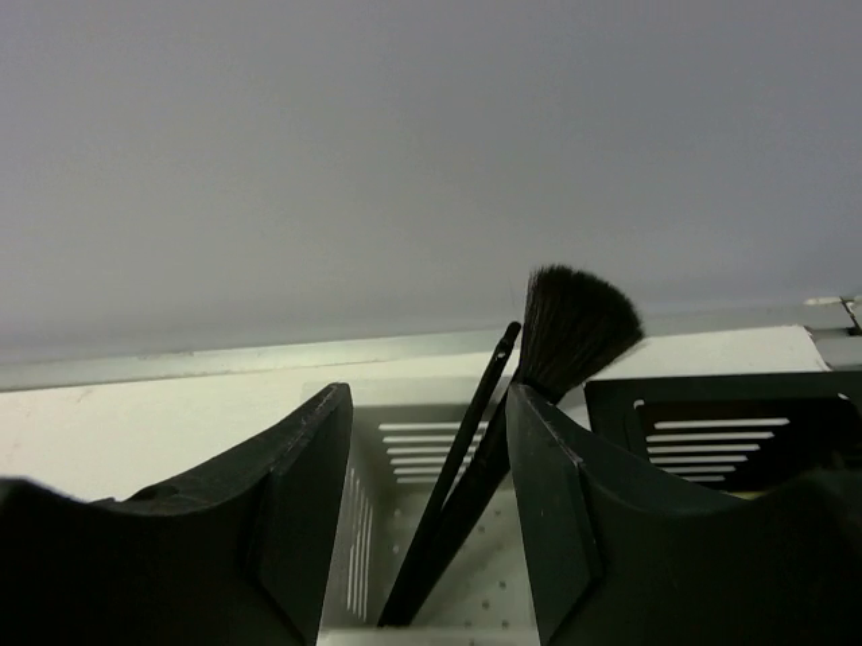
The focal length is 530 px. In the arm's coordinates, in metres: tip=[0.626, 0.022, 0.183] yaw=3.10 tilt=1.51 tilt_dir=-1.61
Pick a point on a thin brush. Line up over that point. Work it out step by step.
Thin brush: pixel (454, 460)
Spot straight below the gripper: (437, 466)
Offset right in the image ≈ 0.006 m
Offset up in the image ≈ 0.001 m
Image right, in the arm's axes = (cos(yaw), sin(yaw)) = (cos(3.10), sin(3.10)) = (-0.999, 0.042)
Image up, in the arm's axes = (-sin(yaw), cos(yaw)) = (-0.042, -0.999)
Move = offset right × image right + offset up × image up = 0.006 × (-0.999, 0.042) + 0.001 × (-0.042, -0.999) = (-0.006, -0.001) m
Target = tip + move = (0.626, 0.022) + (-0.006, -0.001) = (0.620, 0.021) m
Distance to move = √((-0.006)² + (-0.001)²) = 0.006 m
Lined up already (within 0.02 m)? 0.006 < 0.02, so yes
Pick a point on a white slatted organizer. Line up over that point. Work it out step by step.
White slatted organizer: pixel (404, 466)
Spot straight below the gripper: (437, 466)
Offset right in the image ≈ -0.019 m
Offset up in the image ≈ 0.022 m
Image right, in the arm's axes = (cos(yaw), sin(yaw)) = (cos(3.10), sin(3.10)) = (-0.999, 0.042)
Image up, in the arm's axes = (-sin(yaw), cos(yaw)) = (-0.042, -0.999)
Move = offset right × image right + offset up × image up = -0.019 × (-0.999, 0.042) + 0.022 × (-0.042, -0.999) = (0.018, -0.023) m
Target = tip + move = (0.626, 0.022) + (0.018, -0.023) = (0.644, -0.001) m
Distance to move = √(0.018² + (-0.023)²) = 0.029 m
Lined up already (within 0.02 m)? 0.029 ≥ 0.02, so no
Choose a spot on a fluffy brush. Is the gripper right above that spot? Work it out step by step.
Fluffy brush: pixel (571, 323)
Spot straight below the gripper: (437, 466)
Offset right in the image ≈ 0.045 m
Offset up in the image ≈ 0.027 m
Image right, in the arm's axes = (cos(yaw), sin(yaw)) = (cos(3.10), sin(3.10)) = (-0.999, 0.042)
Image up, in the arm's axes = (-sin(yaw), cos(yaw)) = (-0.042, -0.999)
Move = offset right × image right + offset up × image up = 0.045 × (-0.999, 0.042) + 0.027 × (-0.042, -0.999) = (-0.046, -0.025) m
Target = tip + move = (0.626, 0.022) + (-0.046, -0.025) = (0.580, -0.003) m
Distance to move = √((-0.046)² + (-0.025)²) = 0.052 m
Lined up (within 0.02 m)? 0.052 ≥ 0.02, so no
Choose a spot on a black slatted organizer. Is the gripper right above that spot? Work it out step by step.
Black slatted organizer: pixel (734, 431)
Spot straight below the gripper: (437, 466)
Offset right in the image ≈ 0.115 m
Offset up in the image ≈ 0.018 m
Image right, in the arm's axes = (cos(yaw), sin(yaw)) = (cos(3.10), sin(3.10)) = (-0.999, 0.042)
Image up, in the arm's axes = (-sin(yaw), cos(yaw)) = (-0.042, -0.999)
Move = offset right × image right + offset up × image up = 0.115 × (-0.999, 0.042) + 0.018 × (-0.042, -0.999) = (-0.116, -0.013) m
Target = tip + move = (0.626, 0.022) + (-0.116, -0.013) = (0.510, 0.009) m
Distance to move = √((-0.116)² + (-0.013)²) = 0.117 m
Lined up (within 0.02 m)? 0.117 ≥ 0.02, so no
